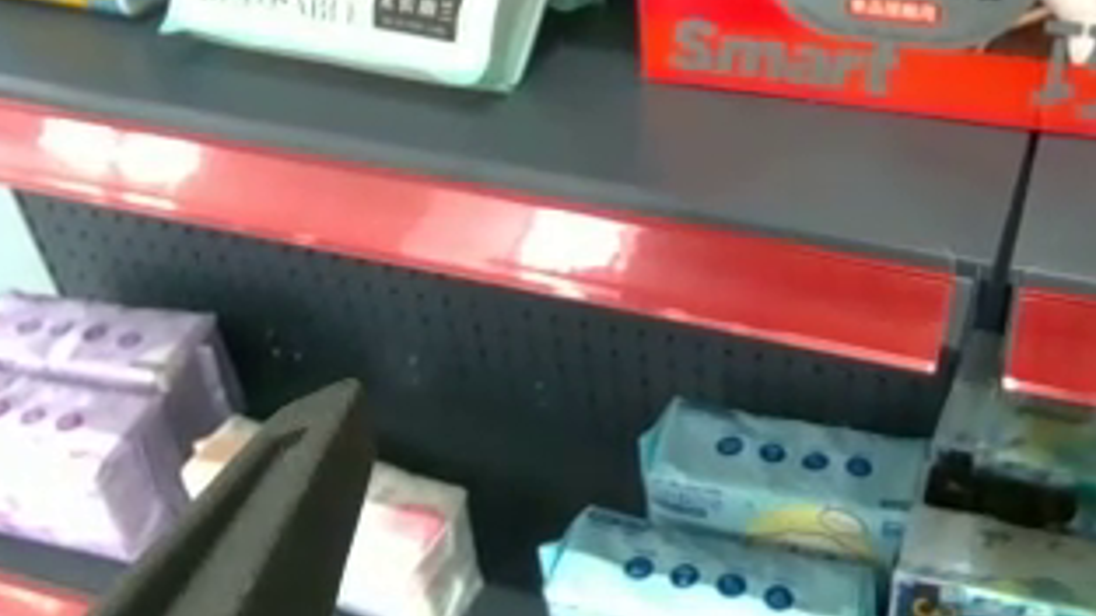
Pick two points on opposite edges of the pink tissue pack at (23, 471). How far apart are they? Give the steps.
Physical size ≈ 11.4 cm
Edge pixels: (13, 534), (39, 375)
Size in pixels = √((39 − 13)² + (534 − 375)²) = 161 px
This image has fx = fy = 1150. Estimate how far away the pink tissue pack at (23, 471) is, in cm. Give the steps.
Depth = focal length × physical size ÷ size in pixels = 1150 × 11.4 ÷ 161 = 81.4 cm
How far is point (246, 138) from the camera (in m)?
0.489
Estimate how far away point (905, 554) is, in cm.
61.0
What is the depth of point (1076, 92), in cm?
50.4
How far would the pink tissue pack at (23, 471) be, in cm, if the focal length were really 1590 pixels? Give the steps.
Depth = focal length × physical size ÷ size in pixels = 1590 × 11.4 ÷ 161 = 112.6 cm
